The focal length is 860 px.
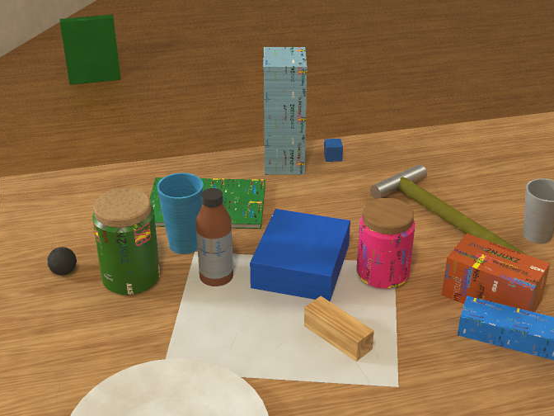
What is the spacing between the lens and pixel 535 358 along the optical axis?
116.9 centimetres

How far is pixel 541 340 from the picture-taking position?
115.5 cm

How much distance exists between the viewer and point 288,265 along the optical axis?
49.32 inches

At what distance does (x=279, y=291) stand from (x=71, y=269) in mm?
313

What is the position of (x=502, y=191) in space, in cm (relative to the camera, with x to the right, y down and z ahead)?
(39.3, -2.8, 149.8)

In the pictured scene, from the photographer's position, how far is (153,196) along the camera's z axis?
1.47 meters

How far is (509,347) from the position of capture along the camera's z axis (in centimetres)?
118.3

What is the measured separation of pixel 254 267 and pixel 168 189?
194 mm

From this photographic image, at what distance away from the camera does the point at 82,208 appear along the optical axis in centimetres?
145.8

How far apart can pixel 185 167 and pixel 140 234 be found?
0.36 m

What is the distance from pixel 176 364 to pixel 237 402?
0.336 ft

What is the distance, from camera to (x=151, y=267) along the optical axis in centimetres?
126.5

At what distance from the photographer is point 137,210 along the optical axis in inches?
47.73

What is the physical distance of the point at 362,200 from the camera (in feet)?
4.85

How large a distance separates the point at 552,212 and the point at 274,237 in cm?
43.3

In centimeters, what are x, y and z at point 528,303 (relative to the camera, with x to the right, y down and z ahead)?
(34.9, 13.2, 119.1)

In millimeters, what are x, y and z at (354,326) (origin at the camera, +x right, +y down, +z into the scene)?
(104, 160, 1169)

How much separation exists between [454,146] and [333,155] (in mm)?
238
